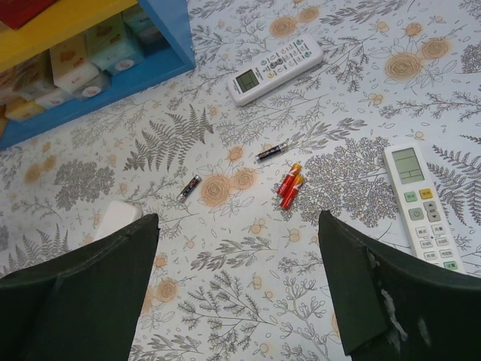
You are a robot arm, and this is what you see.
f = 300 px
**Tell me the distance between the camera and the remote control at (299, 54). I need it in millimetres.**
386

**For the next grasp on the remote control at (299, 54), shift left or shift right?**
right

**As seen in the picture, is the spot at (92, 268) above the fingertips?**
no

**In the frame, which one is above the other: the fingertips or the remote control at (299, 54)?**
the remote control at (299, 54)

